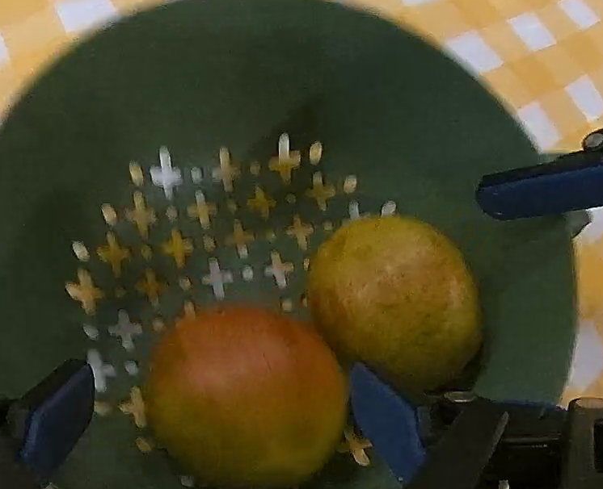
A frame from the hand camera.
A straight line from the surface at <301, 228> to the surface at <433, 52> would be 10 cm long.
The depth gap between the reddish-orange round fruit located at <249, 399> and the farther surface at <433, 52> is 4 cm.
From the viewpoint of this photo, the surface at <301, 228> is 27 cm away.
The depth of the surface at <442, 36> exceeds that of the surface at <385, 247> by 13 cm.
The depth of the surface at <360, 296> is 20 cm.
Along the optical axis, the surface at <36, 41> is offset behind the surface at <549, 378> by 10 cm.
